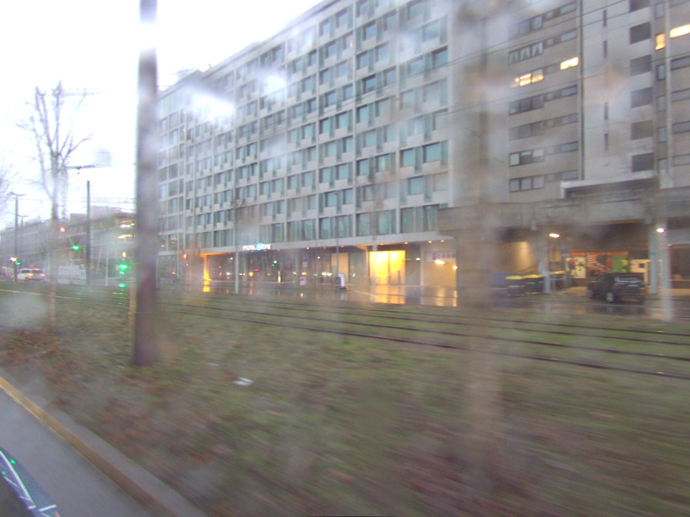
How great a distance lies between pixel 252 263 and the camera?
254 ft

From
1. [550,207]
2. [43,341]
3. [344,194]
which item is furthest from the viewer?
[344,194]

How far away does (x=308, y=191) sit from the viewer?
51.1 meters

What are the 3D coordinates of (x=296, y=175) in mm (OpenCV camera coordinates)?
(-5975, -9887, 52746)

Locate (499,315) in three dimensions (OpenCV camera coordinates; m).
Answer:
(4.68, 1.68, 12.91)

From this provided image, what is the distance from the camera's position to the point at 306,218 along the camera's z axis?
51.3 meters

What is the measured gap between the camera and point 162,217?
1244 inches

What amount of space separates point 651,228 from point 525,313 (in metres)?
26.6

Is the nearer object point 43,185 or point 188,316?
point 43,185

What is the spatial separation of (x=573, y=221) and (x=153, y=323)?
1127 inches

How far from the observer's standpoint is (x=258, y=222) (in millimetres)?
57704

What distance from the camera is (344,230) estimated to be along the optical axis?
156 feet

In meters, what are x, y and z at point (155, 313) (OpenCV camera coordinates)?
(-5.99, 1.69, 13.74)

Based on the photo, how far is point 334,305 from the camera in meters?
17.2

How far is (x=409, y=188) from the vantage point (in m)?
41.7

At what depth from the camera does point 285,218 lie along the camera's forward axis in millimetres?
53771

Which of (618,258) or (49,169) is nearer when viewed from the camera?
(49,169)

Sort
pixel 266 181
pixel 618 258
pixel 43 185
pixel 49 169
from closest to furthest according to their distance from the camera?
pixel 43 185, pixel 49 169, pixel 618 258, pixel 266 181

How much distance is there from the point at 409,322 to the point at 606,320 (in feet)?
18.4

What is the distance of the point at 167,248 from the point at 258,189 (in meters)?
31.6

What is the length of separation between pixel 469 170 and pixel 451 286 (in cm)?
1269

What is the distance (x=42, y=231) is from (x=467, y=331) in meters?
57.4

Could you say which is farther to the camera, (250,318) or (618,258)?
(618,258)
